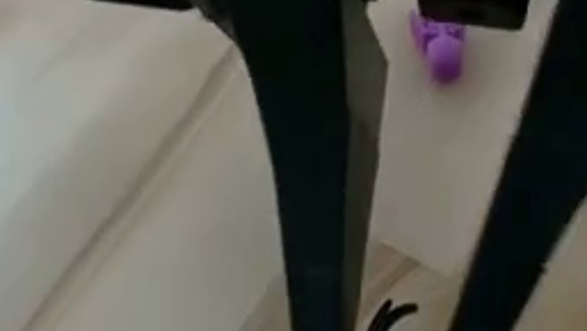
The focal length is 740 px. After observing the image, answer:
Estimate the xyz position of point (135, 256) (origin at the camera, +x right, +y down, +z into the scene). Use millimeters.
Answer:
(-47, 28, 220)

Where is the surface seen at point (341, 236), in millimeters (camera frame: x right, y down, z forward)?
(8, 12, 119)

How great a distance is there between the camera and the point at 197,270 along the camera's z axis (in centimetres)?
21.6

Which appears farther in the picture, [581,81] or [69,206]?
[69,206]

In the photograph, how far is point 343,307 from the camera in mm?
120

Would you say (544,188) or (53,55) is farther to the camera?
(53,55)

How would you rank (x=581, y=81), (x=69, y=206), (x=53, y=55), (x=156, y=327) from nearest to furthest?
1. (x=581, y=81)
2. (x=156, y=327)
3. (x=69, y=206)
4. (x=53, y=55)

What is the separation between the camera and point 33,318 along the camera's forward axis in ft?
0.70

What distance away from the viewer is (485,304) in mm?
112

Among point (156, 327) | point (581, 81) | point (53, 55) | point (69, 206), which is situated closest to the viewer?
point (581, 81)

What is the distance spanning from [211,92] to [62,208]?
0.06 m

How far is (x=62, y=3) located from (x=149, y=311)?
0.13 meters

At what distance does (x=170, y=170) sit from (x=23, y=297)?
5.9 centimetres

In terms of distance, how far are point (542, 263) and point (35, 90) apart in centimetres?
19.8

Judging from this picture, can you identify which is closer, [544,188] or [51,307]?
[544,188]

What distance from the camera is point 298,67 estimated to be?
0.388 ft

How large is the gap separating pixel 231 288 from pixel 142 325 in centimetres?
2.8

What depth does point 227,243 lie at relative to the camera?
0.718ft

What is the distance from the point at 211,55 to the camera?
0.838 ft

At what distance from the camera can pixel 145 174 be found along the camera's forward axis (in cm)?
23.5

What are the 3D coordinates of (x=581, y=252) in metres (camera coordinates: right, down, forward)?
(0.080, 0.024, 0.204)

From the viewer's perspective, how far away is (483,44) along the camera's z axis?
244mm
